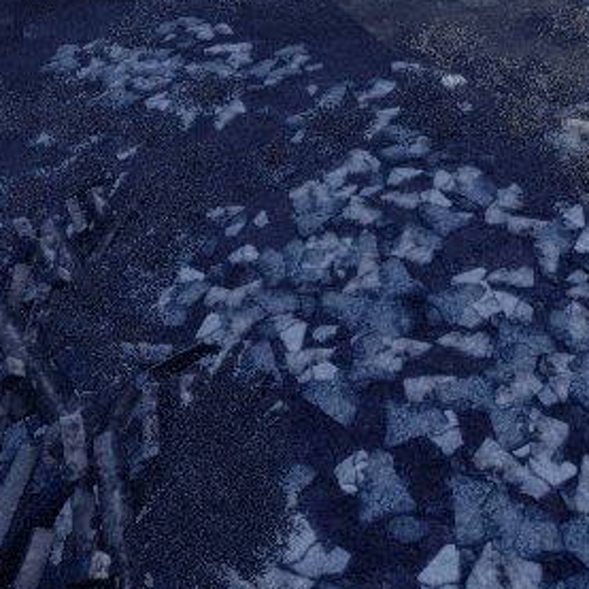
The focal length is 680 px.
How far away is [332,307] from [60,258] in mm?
3378

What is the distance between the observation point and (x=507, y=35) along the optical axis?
427 inches

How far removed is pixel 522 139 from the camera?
332 inches

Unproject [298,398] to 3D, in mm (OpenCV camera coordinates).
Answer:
(84, 937, 6881)

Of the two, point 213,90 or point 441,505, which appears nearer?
point 441,505

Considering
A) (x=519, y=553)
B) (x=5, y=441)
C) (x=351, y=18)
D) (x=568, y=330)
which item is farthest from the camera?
(x=351, y=18)

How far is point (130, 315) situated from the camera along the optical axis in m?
7.65

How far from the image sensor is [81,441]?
650 cm

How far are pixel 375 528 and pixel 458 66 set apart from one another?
7426 millimetres

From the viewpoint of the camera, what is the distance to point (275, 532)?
599 centimetres

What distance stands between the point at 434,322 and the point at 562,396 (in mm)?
1458

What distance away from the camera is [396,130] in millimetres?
9382

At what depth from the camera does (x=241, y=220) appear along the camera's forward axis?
875 cm

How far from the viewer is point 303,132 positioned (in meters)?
9.29

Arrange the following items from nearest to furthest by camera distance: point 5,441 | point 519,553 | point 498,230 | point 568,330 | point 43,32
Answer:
1. point 519,553
2. point 568,330
3. point 5,441
4. point 498,230
5. point 43,32

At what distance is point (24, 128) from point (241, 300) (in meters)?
5.46

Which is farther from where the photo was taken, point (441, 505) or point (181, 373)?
point (181, 373)

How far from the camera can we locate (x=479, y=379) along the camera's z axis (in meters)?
6.52

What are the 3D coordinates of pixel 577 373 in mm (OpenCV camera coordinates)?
(2658, 693, 6325)

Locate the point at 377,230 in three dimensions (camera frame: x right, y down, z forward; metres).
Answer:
(1.04, -0.82, 8.20)

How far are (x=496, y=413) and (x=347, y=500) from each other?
1.51 m

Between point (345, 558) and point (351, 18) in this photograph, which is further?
point (351, 18)

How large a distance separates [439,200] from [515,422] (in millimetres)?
3106
